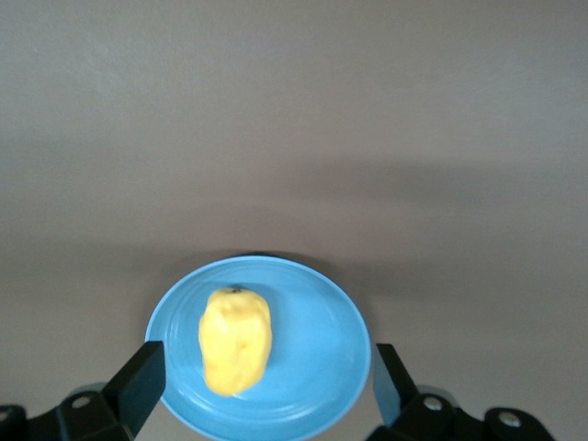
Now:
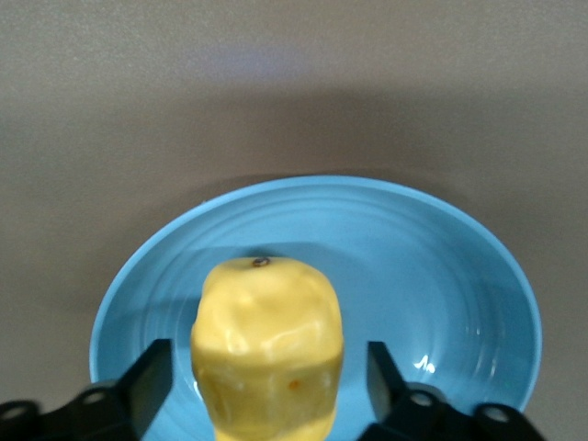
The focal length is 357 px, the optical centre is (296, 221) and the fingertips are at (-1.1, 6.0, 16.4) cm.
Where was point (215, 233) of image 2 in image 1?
[215, 275]
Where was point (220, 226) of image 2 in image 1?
[219, 271]
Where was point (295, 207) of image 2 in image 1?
[255, 266]
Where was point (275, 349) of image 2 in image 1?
[237, 329]
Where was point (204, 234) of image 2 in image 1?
[211, 274]
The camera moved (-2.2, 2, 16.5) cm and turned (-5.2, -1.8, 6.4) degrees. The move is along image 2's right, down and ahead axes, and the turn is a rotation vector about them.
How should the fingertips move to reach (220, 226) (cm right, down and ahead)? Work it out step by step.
In image 1: (219, 271)
Lens distortion: small
Corrected for the turn = (219, 271) rotated by (5.2, 1.8, -6.4) degrees = (235, 246)
Parallax in y = 246 − 226 = 20 px
Pixels from centre = 246 − 221 = 25 px
Depth = (focal length × move down − pixels from centre × move ahead) ÷ parallax = (357 × 2 − 25 × 16.5) ÷ 20 = (714 − 412.5) ÷ 20 = 301.5 ÷ 20 = 15.1 cm
Right of the camera = (x − centre x) × depth ÷ focal length = (220 − 296) × 15.1 ÷ 357 = -3.2 cm
Down from the camera = (y − centre y) × depth ÷ focal length = (226 − 221) × 15.1 ÷ 357 = 0.2 cm
Offset = (right, down, depth) − fingertips = (-3.2, 0.2, 15.1) − (-1.1, 6.0, 16.4) = (-2.1, -5.8, -1.3) cm
Between the fingers? no
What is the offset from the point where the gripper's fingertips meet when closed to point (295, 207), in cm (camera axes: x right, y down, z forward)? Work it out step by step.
In image 1: (255, 266)
Lens distortion: small
Corrected for the turn = (255, 266) rotated by (5.2, 1.8, -6.4) degrees = (270, 237)
Parallax in y = 237 − 207 = 30 px
Pixels from centre = 237 − 221 = 16 px
Depth = (focal length × move down − pixels from centre × move ahead) ÷ parallax = (357 × 2 − 16 × 16.5) ÷ 30 = (714 − 264) ÷ 30 = 450 ÷ 30 = 15.0 cm
Right of the camera = (x − centre x) × depth ÷ focal length = (295 − 296) × 15.0 ÷ 357 = 0.0 cm
Down from the camera = (y − centre y) × depth ÷ focal length = (207 − 221) × 15.0 ÷ 357 = -0.6 cm
Offset = (right, down, depth) − fingertips = (0.0, -0.6, 15.0) − (-1.1, 6.0, 16.4) = (1.1, -6.6, -1.4) cm
Between the fingers? no
